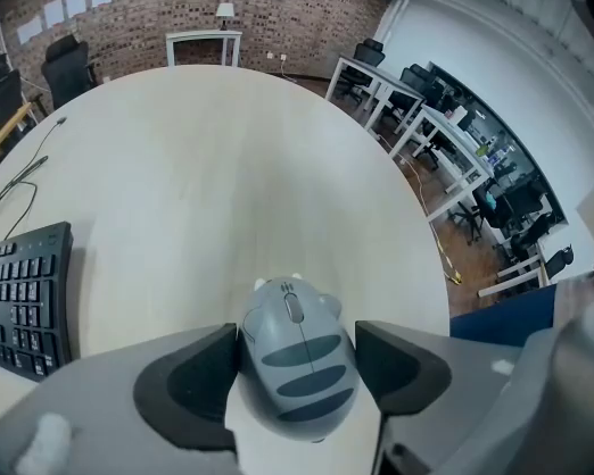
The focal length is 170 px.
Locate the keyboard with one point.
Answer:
(6, 297)

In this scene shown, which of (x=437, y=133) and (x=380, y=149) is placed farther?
(x=437, y=133)

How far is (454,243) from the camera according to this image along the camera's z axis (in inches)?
58.32

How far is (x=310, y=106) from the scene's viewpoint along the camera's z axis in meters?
0.296

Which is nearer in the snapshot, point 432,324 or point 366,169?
point 432,324

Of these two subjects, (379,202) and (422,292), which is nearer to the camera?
(422,292)

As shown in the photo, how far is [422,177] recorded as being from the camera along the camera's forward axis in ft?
6.182

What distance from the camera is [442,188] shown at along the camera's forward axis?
1.957 meters

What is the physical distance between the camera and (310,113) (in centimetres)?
28.0

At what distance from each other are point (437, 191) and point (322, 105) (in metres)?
2.365

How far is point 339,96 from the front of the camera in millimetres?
2488

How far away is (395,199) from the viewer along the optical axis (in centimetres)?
22.2

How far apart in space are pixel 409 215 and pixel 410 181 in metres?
2.000

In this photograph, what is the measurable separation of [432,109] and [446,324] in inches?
77.56

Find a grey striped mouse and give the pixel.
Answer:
(298,378)

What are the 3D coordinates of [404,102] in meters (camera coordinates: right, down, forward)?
(1.733, -2.177, 2.114)

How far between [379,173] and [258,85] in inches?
12.43

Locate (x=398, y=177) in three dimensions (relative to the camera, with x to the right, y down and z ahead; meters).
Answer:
(0.164, -0.097, 0.250)

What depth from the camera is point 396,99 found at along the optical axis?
215.5 centimetres
